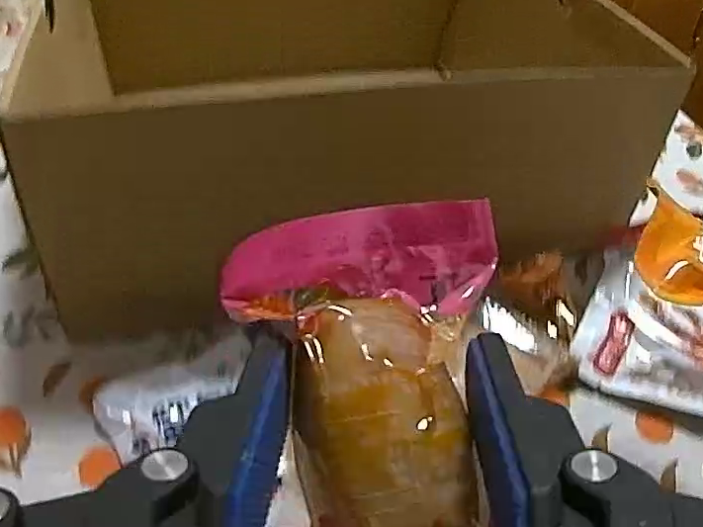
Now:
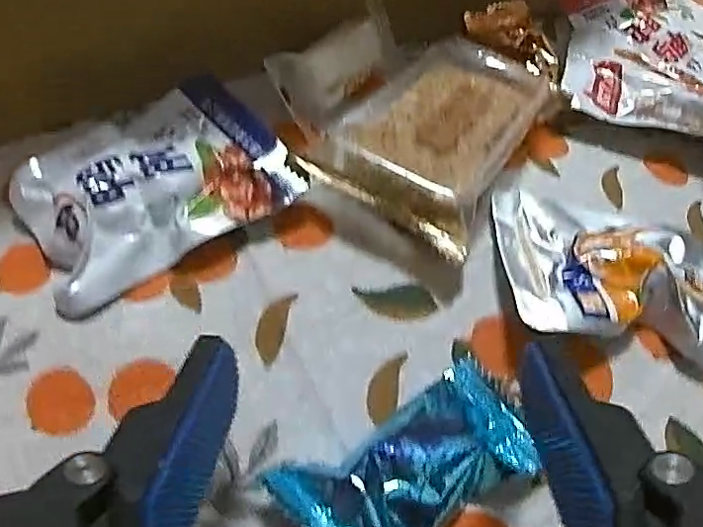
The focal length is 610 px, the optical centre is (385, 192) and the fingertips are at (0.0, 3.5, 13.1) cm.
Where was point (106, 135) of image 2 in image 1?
[176, 372]
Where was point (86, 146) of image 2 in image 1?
[159, 379]
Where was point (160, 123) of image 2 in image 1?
[223, 358]
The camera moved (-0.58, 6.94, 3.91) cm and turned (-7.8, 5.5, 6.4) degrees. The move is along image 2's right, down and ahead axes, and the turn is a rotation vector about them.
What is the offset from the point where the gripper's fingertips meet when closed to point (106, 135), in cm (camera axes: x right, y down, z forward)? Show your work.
In image 1: (176, 372)
Lens distortion: too large to triangulate
Depth by eye ~ 18.4 cm
Right of the camera ~ -9.1 cm
Down from the camera ~ -1.8 cm
From the fingertips = (right, down, depth) - fingertips = (-9.1, -1.8, 18.4) - (0.0, 3.5, 13.1) = (-9.1, -5.3, 5.3) cm
Between the fingers? no
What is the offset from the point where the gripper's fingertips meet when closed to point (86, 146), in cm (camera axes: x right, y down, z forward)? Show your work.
In image 1: (159, 379)
Lens distortion: too large to triangulate
Depth by eye ~ 18.0 cm
Right of the camera ~ -9.7 cm
Down from the camera ~ -1.5 cm
From the fingertips = (right, down, depth) - fingertips = (-9.7, -1.5, 18.0) - (0.0, 3.5, 13.1) = (-9.7, -5.0, 4.9) cm
Between the fingers? no
